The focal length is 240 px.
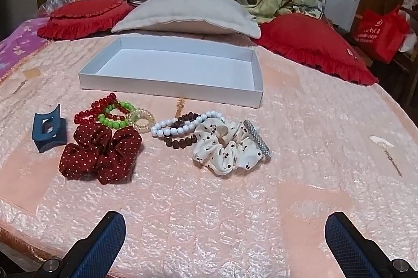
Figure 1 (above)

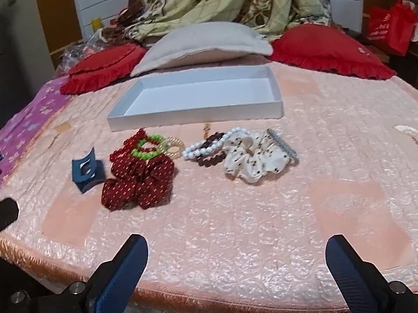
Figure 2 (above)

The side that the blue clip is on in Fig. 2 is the left.
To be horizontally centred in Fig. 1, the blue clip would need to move right.
